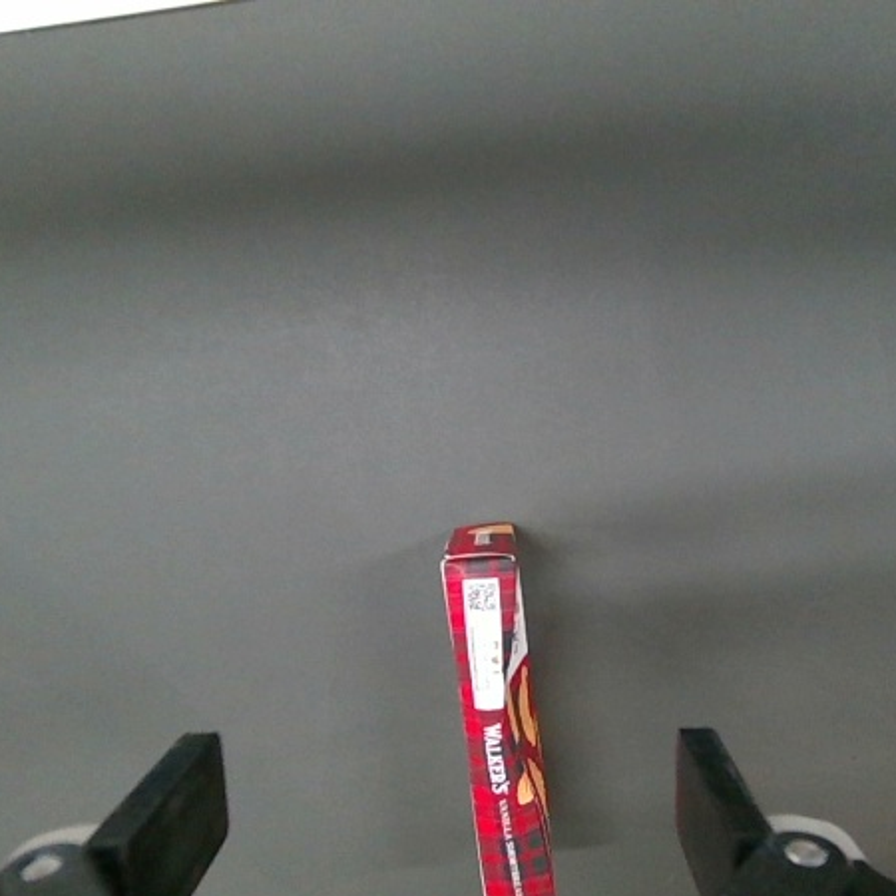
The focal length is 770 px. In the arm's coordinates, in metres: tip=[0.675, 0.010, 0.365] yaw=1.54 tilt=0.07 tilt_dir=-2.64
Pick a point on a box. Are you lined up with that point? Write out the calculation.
Box: at (506, 727)
Where the gripper would land: (500, 509)
Error right in the picture ≈ 0.006 m
Error up in the picture ≈ -0.104 m
Picture right, in the arm's axes = (cos(yaw), sin(yaw)) = (cos(1.54), sin(1.54)) = (0.031, 1.000)
Picture up, in the arm's axes = (-sin(yaw), cos(yaw)) = (-1.000, 0.031)
Move = error right * picture right + error up * picture up = 0.006 * (0.031, 1.000) + (-0.104) * (-1.000, 0.031) = (0.104, 0.003) m
Goal = tip + move = (0.675, 0.010) + (0.104, 0.003) = (0.779, 0.013) m
Distance to move = sqrt(0.104^2 + 0.003^2) = 0.104 m
Lined up (within 0.02 m)? 0.104 >= 0.02, so no
